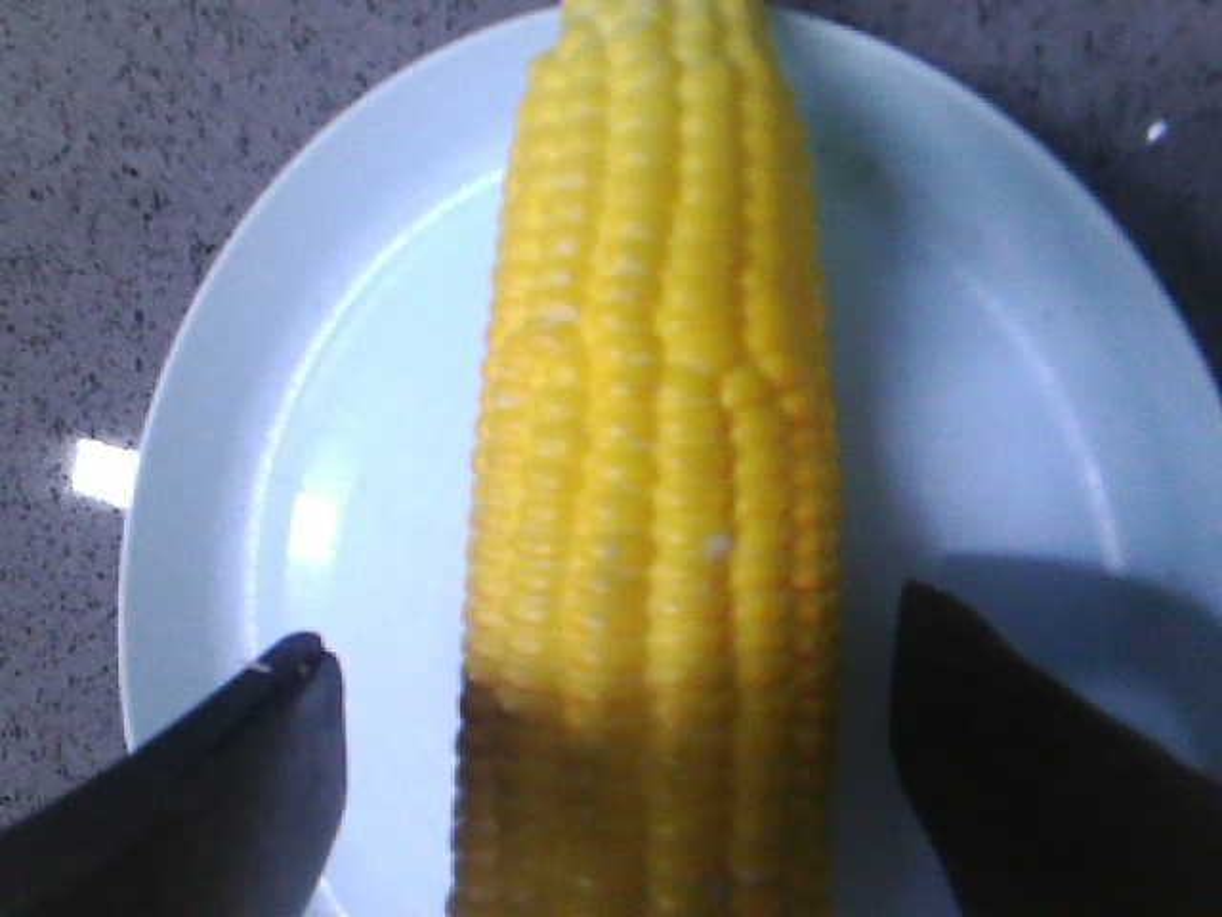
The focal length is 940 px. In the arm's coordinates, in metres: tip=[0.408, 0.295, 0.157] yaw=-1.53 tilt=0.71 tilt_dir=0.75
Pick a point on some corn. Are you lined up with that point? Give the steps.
Corn: pixel (652, 644)
Going straight down, the gripper lands at: (629, 694)
Offset right in the image ≈ 0.012 m
Offset up in the image ≈ 0.007 m
Image right, in the arm's axes = (cos(yaw), sin(yaw)) = (cos(-1.53), sin(-1.53)) = (0.041, -0.999)
Image up, in the arm's axes = (-sin(yaw), cos(yaw)) = (0.999, 0.041)
Move = offset right × image right + offset up × image up = 0.012 × (0.041, -0.999) + 0.007 × (0.999, 0.041) = (0.007, -0.012) m
New position = tip + move = (0.408, 0.295) + (0.007, -0.012) = (0.415, 0.283) m
Distance to move = √(0.007² + (-0.012)²) = 0.014 m
Lined up (within 0.02 m)? 0.014 < 0.02, so yes
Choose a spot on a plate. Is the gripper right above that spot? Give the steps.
Plate: pixel (1033, 419)
Going straight down, the gripper lands at: (629, 694)
Offset right in the image ≈ 0.046 m
Offset up in the image ≈ 0.032 m
Image right, in the arm's axes = (cos(yaw), sin(yaw)) = (cos(-1.53), sin(-1.53)) = (0.041, -0.999)
Image up, in the arm's axes = (-sin(yaw), cos(yaw)) = (0.999, 0.041)
Move = offset right × image right + offset up × image up = 0.046 × (0.041, -0.999) + 0.032 × (0.999, 0.041) = (0.034, -0.045) m
New position = tip + move = (0.408, 0.295) + (0.034, -0.045) = (0.442, 0.250) m
Distance to move = √(0.034² + (-0.045)²) = 0.056 m
Lined up (within 0.02 m)? 0.056 ≥ 0.02, so no
